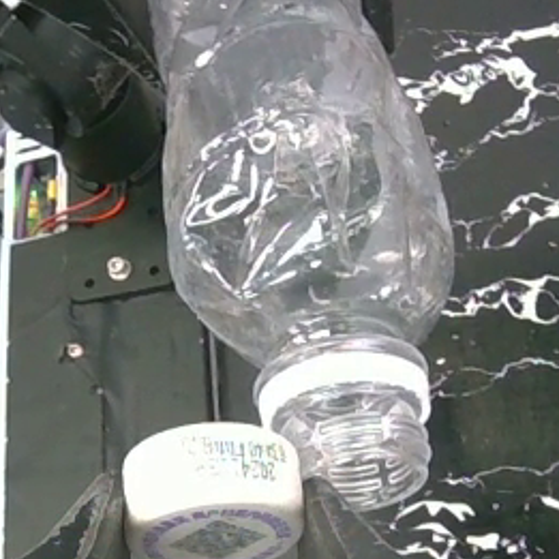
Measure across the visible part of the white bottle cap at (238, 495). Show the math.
Physical span ≈ 2.7 cm
Opposite edges: (126, 505), (301, 491)
Span in pixels = √((301 − 126)² + (505 − 491)²) = 176 px
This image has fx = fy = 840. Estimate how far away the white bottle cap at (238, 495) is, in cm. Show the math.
Distance = focal length × physical span ÷ span in pixels = 840 × 2.7 ÷ 176 = 12.9 cm
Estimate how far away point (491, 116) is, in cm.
47.0
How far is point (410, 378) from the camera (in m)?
0.165
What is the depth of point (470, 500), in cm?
40.5
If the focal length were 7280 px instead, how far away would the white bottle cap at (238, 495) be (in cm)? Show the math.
Distance = focal length × physical span ÷ span in pixels = 7280 × 2.7 ÷ 176 = 111.7 cm
